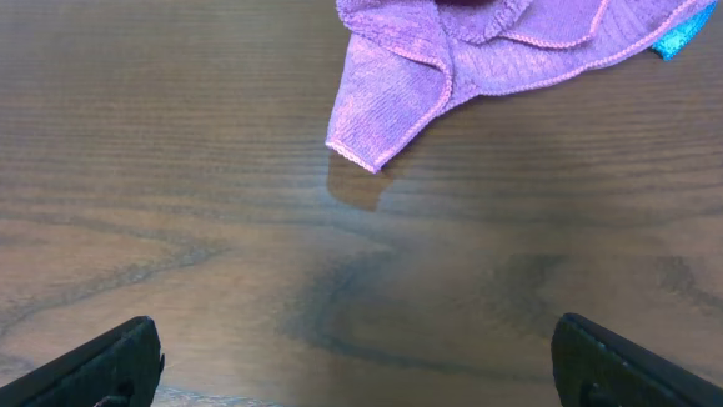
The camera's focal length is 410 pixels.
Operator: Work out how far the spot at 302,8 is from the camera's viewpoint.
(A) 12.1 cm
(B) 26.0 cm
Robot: B
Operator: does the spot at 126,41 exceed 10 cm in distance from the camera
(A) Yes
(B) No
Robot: A
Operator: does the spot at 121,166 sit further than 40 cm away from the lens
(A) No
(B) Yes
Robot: A
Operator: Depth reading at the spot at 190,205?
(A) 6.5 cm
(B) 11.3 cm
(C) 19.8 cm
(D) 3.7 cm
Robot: C
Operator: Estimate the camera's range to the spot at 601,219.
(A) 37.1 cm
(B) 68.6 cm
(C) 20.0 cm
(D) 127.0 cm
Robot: C
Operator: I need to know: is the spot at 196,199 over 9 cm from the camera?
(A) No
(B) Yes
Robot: B
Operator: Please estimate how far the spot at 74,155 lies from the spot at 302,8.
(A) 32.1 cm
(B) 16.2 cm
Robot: B
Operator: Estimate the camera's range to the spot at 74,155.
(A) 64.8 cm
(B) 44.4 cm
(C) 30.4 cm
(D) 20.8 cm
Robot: D
